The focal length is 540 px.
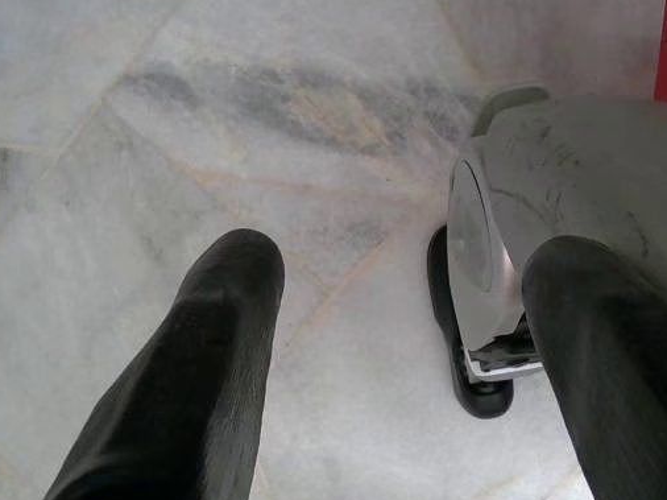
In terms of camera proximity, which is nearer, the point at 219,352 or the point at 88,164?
the point at 219,352

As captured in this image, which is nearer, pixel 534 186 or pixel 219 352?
pixel 219 352

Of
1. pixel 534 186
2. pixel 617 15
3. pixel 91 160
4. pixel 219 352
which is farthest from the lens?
pixel 91 160

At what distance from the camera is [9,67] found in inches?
23.33

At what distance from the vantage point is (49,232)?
0.608 metres

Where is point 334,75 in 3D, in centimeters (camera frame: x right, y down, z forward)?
(0.1, -18.1, 55.2)

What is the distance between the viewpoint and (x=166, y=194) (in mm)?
587

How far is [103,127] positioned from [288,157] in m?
0.205

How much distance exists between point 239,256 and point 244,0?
1.755ft

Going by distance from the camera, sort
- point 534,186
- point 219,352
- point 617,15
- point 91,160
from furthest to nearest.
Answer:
point 91,160
point 617,15
point 534,186
point 219,352

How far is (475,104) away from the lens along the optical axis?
1.763 ft

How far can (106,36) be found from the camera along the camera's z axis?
57.7 cm

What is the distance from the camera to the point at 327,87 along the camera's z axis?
0.554 meters

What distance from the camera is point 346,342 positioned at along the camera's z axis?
576 mm

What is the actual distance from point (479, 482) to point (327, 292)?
264 mm

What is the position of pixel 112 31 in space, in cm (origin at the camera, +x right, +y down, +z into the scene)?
(-23.4, -23.3, 57.5)

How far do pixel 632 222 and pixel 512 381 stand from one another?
0.488 metres

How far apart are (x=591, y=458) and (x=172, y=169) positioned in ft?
1.844

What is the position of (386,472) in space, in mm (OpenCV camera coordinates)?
(58, 243, 581)

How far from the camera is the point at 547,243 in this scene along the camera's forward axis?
10.0 centimetres

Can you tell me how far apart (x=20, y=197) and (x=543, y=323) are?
25.42 inches

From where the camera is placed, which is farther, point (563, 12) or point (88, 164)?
point (88, 164)

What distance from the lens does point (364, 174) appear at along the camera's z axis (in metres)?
0.558
